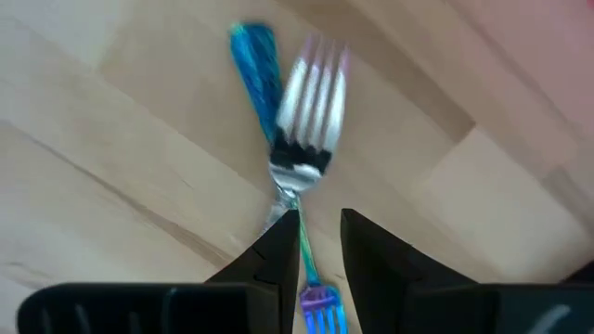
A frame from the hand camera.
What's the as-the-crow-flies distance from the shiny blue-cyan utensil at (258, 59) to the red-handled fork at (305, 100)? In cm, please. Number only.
2.6

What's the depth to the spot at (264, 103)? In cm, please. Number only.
13.3

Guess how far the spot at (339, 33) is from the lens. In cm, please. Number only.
12.5

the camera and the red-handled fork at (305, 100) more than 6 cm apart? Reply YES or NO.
YES.

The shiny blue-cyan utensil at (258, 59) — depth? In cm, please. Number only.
12.7

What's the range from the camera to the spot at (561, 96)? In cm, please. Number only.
13.2

